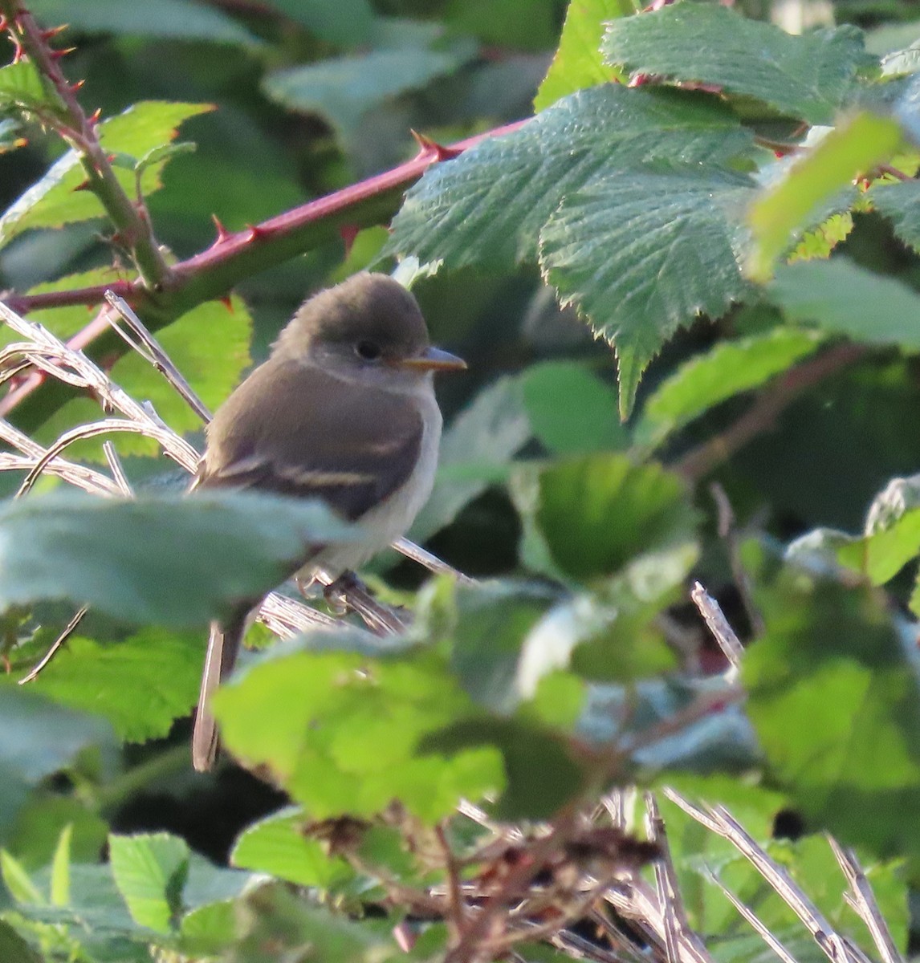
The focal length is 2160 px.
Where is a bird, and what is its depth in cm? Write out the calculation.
Position in the image: (328, 437)
Endpoints: (193, 765), (398, 283)
Span in the image = √((398 - 193)² + (765 - 283)²) = 524 px
True span ≈ 13.0 cm
Depth = focal length × true span / span in the image = 2160 × 13.0 / 524 = 53.6 cm
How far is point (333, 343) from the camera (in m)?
0.569
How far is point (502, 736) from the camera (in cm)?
26.4
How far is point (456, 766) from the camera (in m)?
0.271
